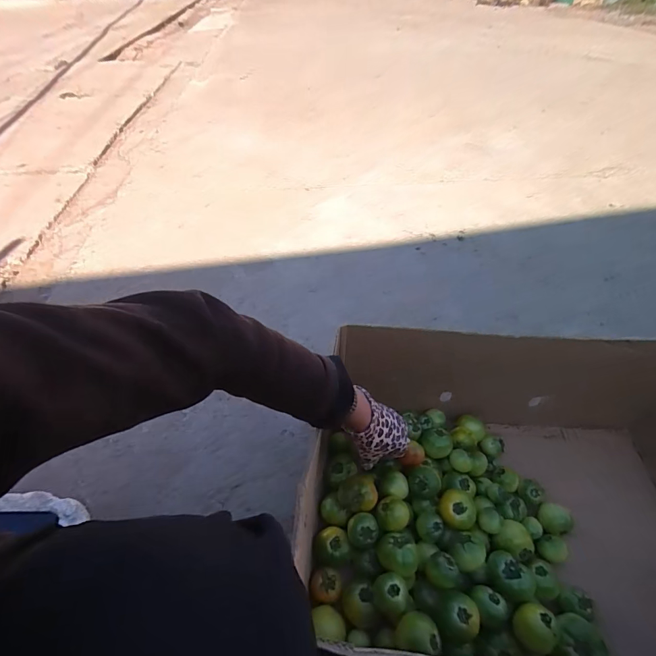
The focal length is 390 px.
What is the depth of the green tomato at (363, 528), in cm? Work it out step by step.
Endpoints: (363, 512), (363, 549)
Real size: about 4.8 cm
Apparent size = 549 - 512 = 37 px
Distance from the camera = focal length * real size / apparent size = 390 * 4.8 / 37 = 50.6 cm
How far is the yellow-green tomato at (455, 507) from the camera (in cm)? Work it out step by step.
Endpoints: (457, 489), (457, 530)
Real size: about 5.4 cm
Apparent size = 530 - 489 = 41 px
Distance from the camera = focal length * real size / apparent size = 390 * 5.4 / 41 = 51.4 cm
